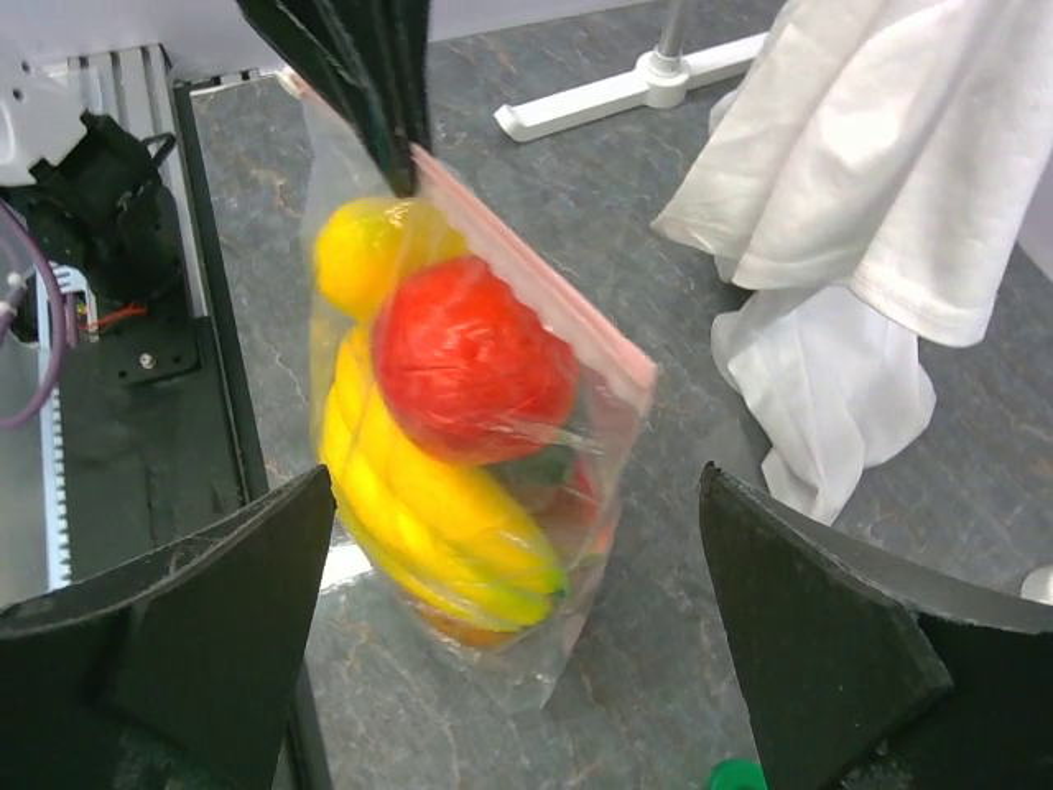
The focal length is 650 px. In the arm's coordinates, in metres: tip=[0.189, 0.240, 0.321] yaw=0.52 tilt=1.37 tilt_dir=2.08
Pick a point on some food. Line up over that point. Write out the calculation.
Food: at (379, 239)
Going straight down, the gripper lands at: (498, 600)
Offset right in the image ≈ -0.049 m
Offset up in the image ≈ 0.114 m
Image right, in the arm's axes = (cos(yaw), sin(yaw)) = (cos(0.52), sin(0.52)) = (0.868, 0.497)
Image up, in the arm's axes = (-sin(yaw), cos(yaw)) = (-0.497, 0.868)
Move = offset right * image right + offset up * image up = -0.049 * (0.868, 0.497) + 0.114 * (-0.497, 0.868) = (-0.099, 0.075) m
Target = tip + move = (0.189, 0.240) + (-0.099, 0.075) = (0.090, 0.315) m
Length of the move = sqrt((-0.099)^2 + 0.075^2) = 0.124 m
Already lined up (within 0.02 m)? 0.124 >= 0.02, so no
